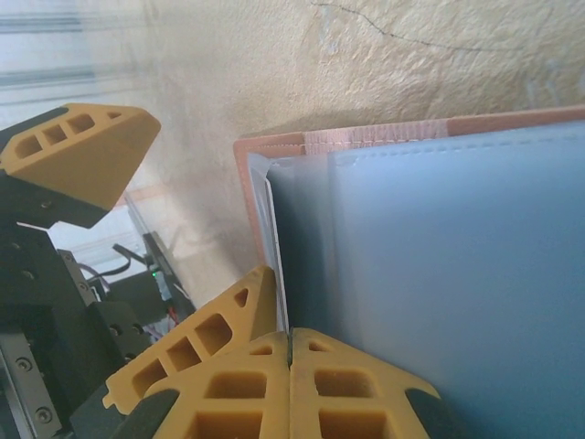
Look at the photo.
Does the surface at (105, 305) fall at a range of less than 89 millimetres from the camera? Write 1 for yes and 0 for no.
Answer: 0
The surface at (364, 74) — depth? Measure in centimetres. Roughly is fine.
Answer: 8 centimetres
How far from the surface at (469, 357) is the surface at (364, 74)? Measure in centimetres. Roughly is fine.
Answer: 6 centimetres
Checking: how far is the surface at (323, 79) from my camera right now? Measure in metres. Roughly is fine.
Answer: 0.09 metres
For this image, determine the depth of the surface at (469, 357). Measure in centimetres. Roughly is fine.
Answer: 6 centimetres
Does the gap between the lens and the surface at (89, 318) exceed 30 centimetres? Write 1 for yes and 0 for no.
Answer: 0
